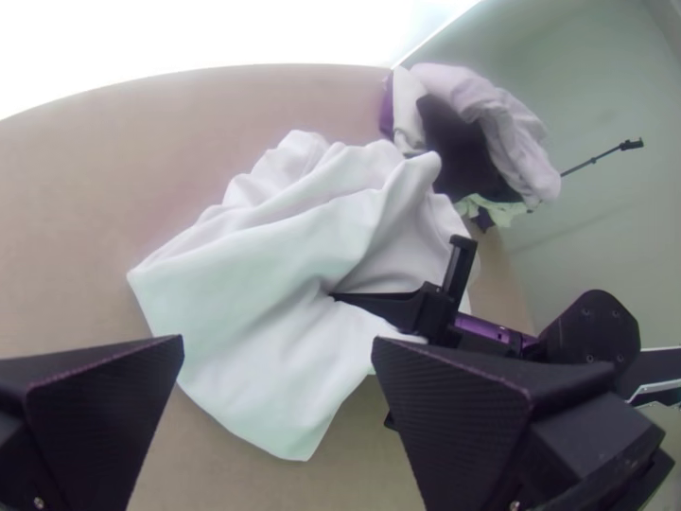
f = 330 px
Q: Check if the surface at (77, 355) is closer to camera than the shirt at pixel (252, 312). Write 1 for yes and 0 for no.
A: 1
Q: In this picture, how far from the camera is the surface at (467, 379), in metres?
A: 0.064 m.
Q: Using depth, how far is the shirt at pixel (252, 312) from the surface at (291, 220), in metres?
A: 0.064 m.
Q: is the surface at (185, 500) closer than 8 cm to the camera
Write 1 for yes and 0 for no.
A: 0
